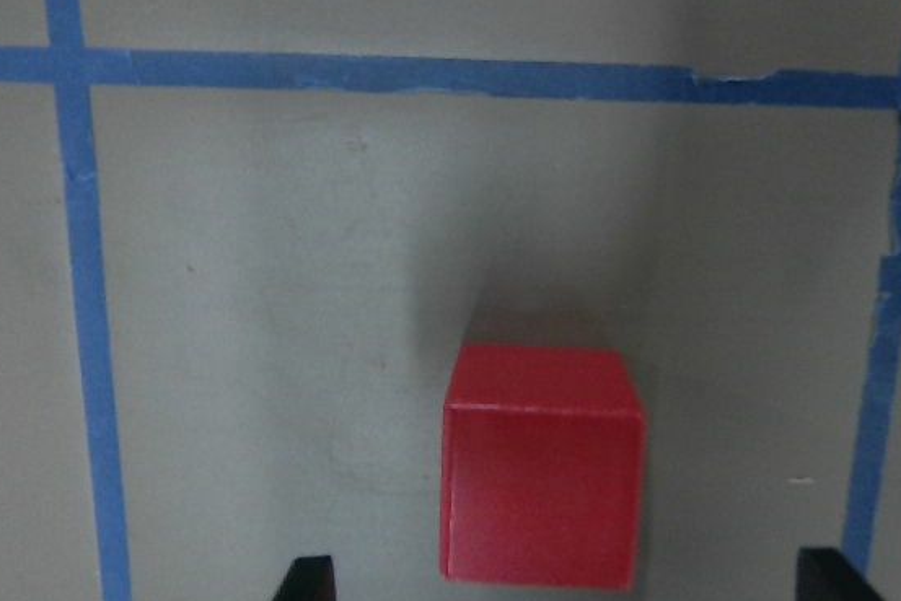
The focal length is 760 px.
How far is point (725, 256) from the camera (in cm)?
21.8
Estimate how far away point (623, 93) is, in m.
0.208
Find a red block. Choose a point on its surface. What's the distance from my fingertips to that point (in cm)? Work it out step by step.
Where the fingertips would meet: at (559, 568), depth ≈ 16.0 cm
Red block: at (541, 421), depth ≈ 17.9 cm
Ahead = object depth - fingertip depth = 17.9 - 16.0 = 1.9 cm
Right of the fingertips ≈ -0.3 cm
Down from the fingertips ≈ -2.8 cm
Total distance = sqrt(ahead^2 + right^2 + down^2) = sqrt(1.9^2 + (-0.3)^2 + (-2.8)^2) = 3.4 cm
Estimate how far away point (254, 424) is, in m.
0.234
